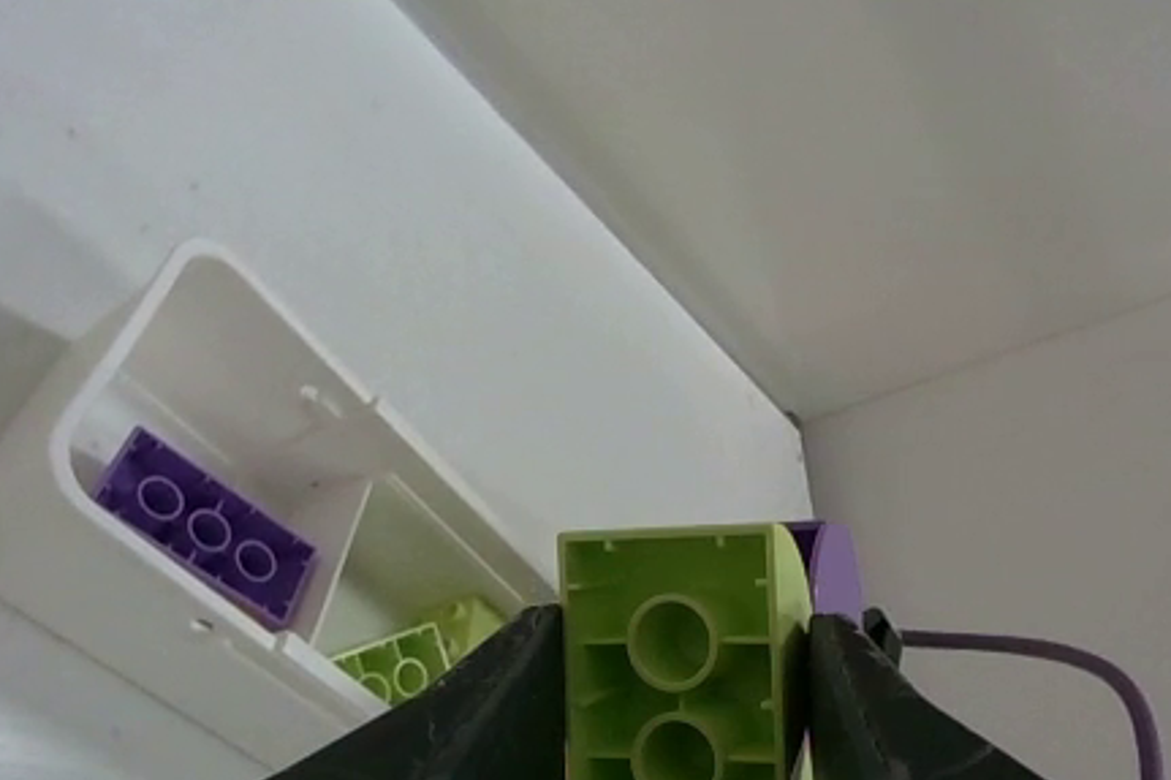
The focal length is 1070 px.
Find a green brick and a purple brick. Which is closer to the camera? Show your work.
Green brick: at (688, 623), depth ≈ 14.1 cm
Purple brick: at (156, 490), depth ≈ 30.0 cm
Comparison: 14.1 < 30.0
Closer to the camera: green brick
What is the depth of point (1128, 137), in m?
0.728
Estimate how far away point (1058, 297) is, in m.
0.889
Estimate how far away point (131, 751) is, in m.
0.291
